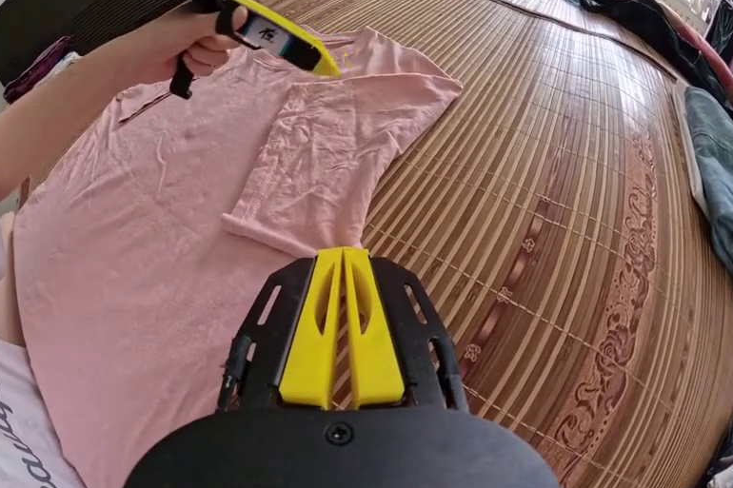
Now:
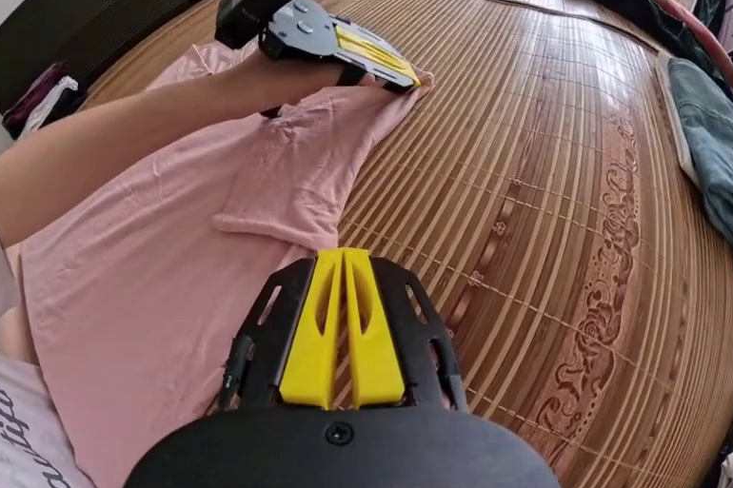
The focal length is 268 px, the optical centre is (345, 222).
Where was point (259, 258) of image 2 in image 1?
[271, 264]
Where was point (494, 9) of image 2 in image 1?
[518, 19]
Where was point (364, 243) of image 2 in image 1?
[389, 251]
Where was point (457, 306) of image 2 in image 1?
[485, 323]
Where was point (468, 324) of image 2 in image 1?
[496, 342]
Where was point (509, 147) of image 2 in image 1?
[538, 162]
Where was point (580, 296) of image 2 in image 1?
[601, 317]
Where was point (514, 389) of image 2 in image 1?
[537, 406]
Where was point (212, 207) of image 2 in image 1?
[220, 205]
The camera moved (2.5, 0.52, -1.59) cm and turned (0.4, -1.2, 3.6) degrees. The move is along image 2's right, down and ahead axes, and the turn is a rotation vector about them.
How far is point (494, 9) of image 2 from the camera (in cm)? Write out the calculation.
Match in image 1: (518, 19)
Lens distortion: too large to triangulate
Estimated depth: about 38.1 cm
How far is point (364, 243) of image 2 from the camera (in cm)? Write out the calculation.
Match in image 1: (389, 251)
Lens distortion: small
Corrected for the turn = (389, 251) rotated by (-0.4, 1.2, -3.6) degrees = (397, 250)
Shift in x = 397 - 364 = 33 px
Pixels from centre = 397 - 345 = 52 px
Depth = (focal length * move right - pixels from centre * move ahead) / shift = (268 * 2.5 - 52 * (-1.59)) / 33 = (670 - (-82.68)) / 33 = 752.68 / 33 = 22.8 cm
